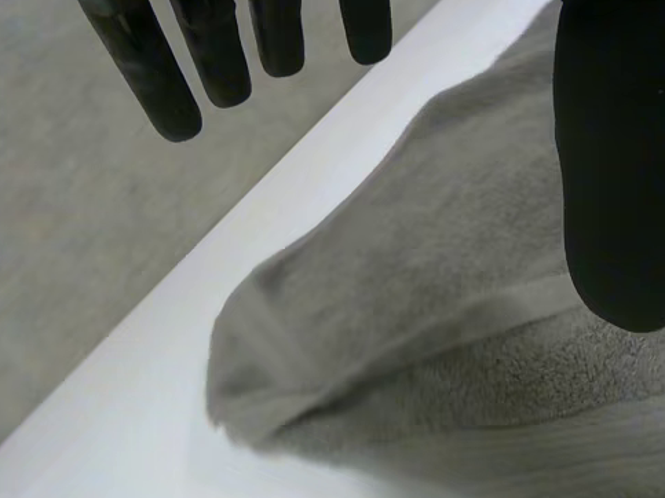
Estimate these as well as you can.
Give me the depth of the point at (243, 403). The distance between the lens and the point at (243, 403) is 387 mm.
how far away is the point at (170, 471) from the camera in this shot The z-distance from the camera to the point at (170, 471) is 393 mm.
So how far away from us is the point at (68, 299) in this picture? From where the picture was taken, the point at (68, 299) is about 647 mm away.
